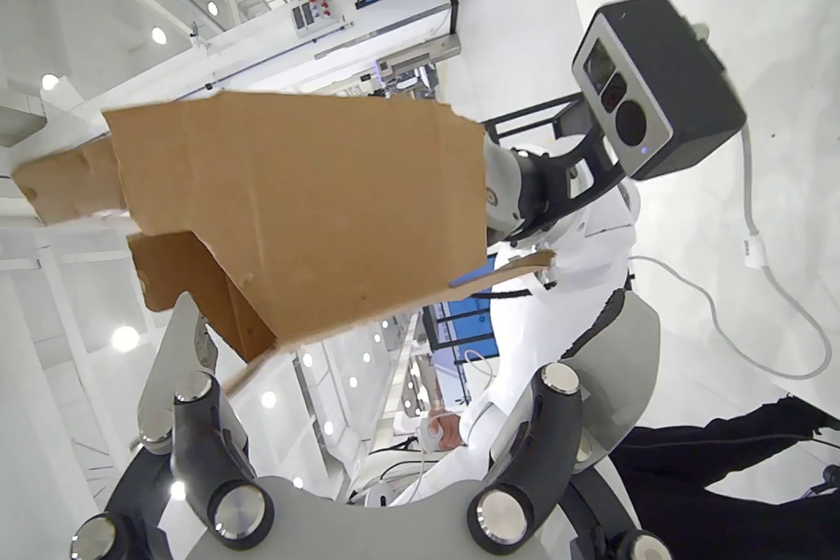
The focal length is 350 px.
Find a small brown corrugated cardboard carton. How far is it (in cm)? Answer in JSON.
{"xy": [304, 218], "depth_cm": 11.0}
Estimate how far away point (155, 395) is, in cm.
8.9
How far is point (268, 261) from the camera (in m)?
0.109
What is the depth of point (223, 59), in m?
3.532
